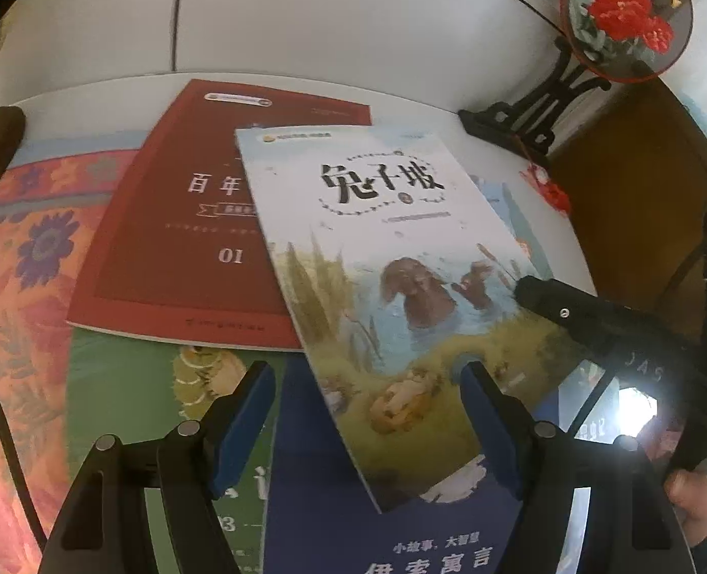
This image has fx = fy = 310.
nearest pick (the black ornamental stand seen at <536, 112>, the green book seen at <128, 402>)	green book
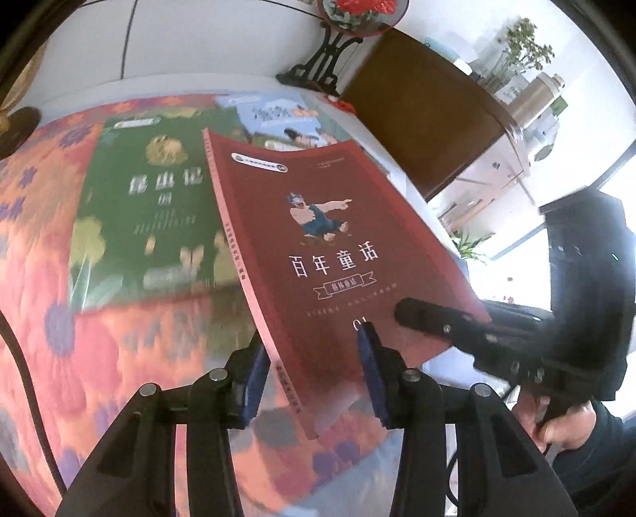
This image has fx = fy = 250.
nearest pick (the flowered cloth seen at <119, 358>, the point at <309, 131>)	flowered cloth seen at <119, 358>
